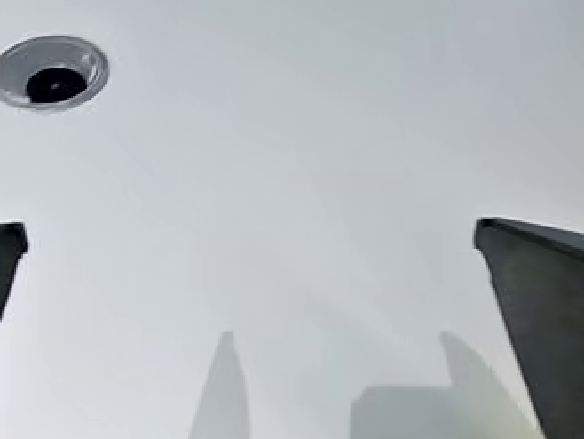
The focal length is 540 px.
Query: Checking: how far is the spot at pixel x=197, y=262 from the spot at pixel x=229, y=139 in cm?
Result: 7.6
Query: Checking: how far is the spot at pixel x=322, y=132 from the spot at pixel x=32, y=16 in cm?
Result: 18.7
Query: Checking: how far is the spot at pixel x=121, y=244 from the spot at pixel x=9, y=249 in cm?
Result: 14.5
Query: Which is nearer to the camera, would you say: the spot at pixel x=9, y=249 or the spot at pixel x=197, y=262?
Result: spot at pixel x=9, y=249
